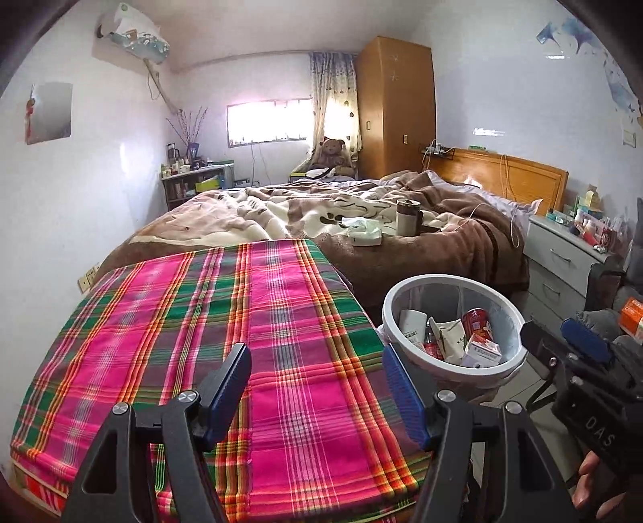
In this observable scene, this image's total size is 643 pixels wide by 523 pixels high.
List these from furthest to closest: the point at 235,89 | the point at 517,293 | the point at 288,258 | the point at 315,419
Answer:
the point at 235,89, the point at 517,293, the point at 288,258, the point at 315,419

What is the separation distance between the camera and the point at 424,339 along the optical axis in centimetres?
37.5

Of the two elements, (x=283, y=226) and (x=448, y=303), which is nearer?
(x=448, y=303)

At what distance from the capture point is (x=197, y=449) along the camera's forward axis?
0.055 meters

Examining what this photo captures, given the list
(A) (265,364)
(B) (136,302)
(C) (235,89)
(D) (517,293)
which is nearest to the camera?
(A) (265,364)

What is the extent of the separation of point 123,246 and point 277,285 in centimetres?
68.8

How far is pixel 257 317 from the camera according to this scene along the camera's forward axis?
0.337 metres

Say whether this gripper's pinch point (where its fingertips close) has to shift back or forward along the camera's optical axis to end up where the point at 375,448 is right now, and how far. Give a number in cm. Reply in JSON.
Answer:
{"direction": "forward", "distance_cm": 3.9}

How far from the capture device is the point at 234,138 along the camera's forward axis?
2.293 metres

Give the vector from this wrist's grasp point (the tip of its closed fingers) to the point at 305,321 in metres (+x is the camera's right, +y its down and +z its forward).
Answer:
(-0.018, 0.018, 0.197)

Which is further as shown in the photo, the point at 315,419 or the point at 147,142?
the point at 147,142

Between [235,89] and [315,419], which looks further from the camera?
[235,89]

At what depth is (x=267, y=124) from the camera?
2288mm

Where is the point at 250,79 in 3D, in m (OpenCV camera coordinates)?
(-0.756, -2.234, 1.969)

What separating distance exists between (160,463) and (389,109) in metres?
2.380

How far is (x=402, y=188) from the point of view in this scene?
1403 millimetres

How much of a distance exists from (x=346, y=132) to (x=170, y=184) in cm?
196.3

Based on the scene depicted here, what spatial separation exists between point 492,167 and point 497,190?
160 millimetres

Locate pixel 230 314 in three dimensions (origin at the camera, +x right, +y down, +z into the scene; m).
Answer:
(-0.131, 0.047, 0.344)

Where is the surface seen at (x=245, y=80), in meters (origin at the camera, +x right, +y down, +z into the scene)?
(-0.814, -2.231, 1.960)

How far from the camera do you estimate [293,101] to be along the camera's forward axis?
2186 mm

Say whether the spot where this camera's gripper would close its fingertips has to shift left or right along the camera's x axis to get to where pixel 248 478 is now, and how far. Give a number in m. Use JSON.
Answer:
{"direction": "left", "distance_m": 0.057}

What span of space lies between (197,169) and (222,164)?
31.3 centimetres

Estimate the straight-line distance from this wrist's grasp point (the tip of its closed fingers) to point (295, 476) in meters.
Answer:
0.121

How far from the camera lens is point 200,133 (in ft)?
7.106

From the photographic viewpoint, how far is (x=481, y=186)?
1319 mm

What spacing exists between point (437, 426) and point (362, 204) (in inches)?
38.22
